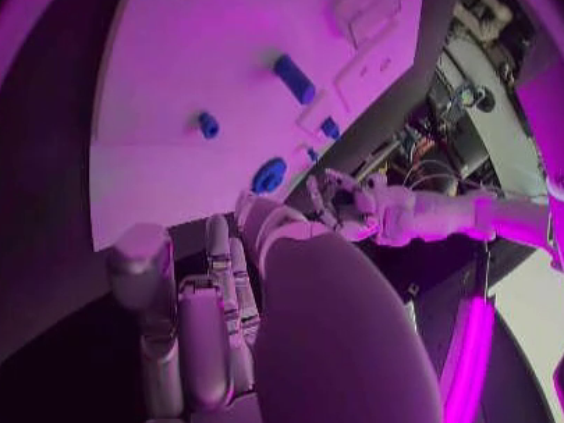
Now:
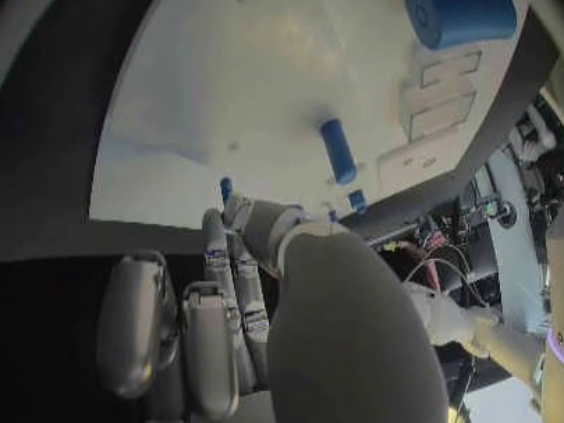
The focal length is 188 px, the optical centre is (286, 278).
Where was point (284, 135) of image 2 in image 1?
[245, 87]
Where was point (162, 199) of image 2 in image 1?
[155, 194]
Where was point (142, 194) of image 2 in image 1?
[137, 195]
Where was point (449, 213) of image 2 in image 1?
[425, 114]
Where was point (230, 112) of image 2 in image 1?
[195, 84]
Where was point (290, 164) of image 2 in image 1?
[258, 114]
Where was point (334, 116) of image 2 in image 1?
[282, 51]
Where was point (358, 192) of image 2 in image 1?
[328, 120]
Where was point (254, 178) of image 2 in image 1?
[230, 140]
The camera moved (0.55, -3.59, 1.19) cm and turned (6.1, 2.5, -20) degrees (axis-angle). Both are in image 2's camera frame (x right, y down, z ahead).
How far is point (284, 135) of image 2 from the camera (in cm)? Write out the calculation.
Same point in image 1: (245, 87)
Lens distortion: too large to triangulate
Estimated depth ≈ 13.5 cm
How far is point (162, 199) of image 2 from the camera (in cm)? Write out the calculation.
Same point in image 1: (155, 194)
Lens distortion: too large to triangulate
Estimated depth ≈ 15.3 cm
